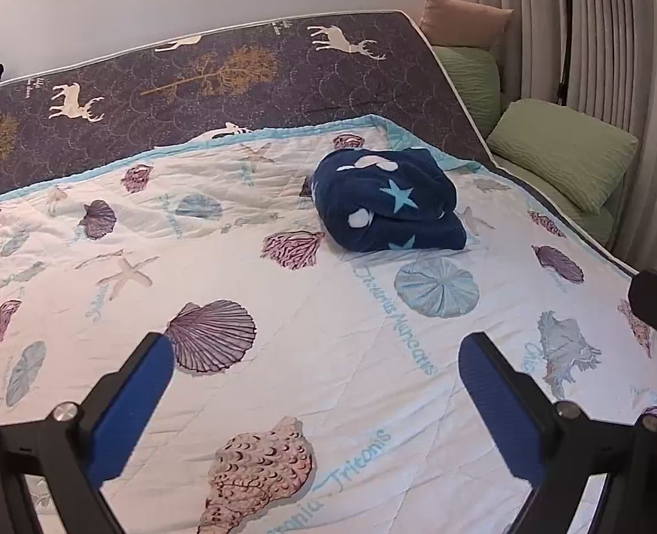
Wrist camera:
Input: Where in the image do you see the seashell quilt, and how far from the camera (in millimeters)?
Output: column 329, row 335, 351mm
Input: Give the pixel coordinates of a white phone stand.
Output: Can't see any white phone stand
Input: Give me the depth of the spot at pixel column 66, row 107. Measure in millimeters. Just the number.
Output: 856
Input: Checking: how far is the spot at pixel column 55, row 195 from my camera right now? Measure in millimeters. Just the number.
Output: 737
